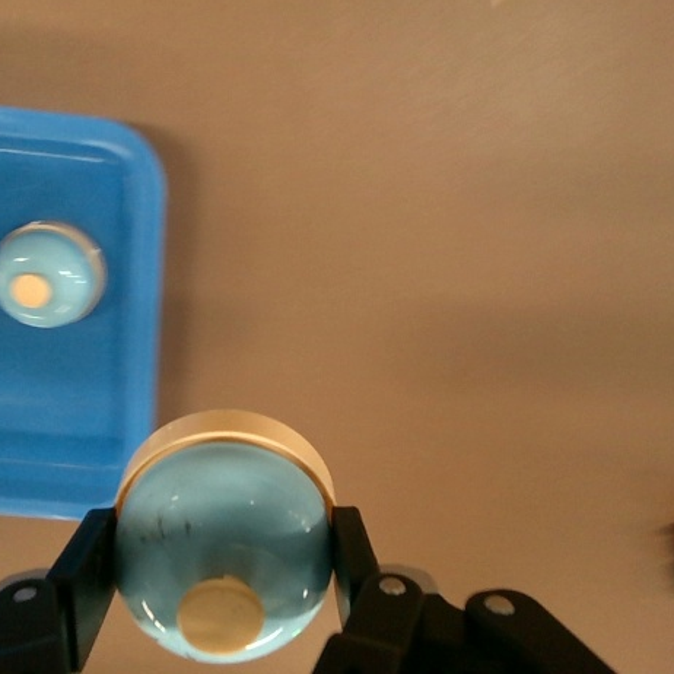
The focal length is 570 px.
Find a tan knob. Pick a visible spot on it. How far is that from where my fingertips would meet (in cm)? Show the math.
Where the fingertips would meet: pixel (223, 531), depth: about 16.4 cm
Tan knob: pixel (221, 616), depth: about 12.2 cm
Ahead = object depth - fingertip depth = 12.2 - 16.4 = -4.2 cm
Right of the fingertips: about 0.2 cm
Down from the fingertips: about 0.4 cm
Total distance = sqrt(ahead^2 + right^2 + down^2) = sqrt((-4.2)^2 + 0.2^2 + 0.4^2) = 4.2 cm
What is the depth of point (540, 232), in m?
0.353
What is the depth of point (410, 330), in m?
0.375
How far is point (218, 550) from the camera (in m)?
0.127
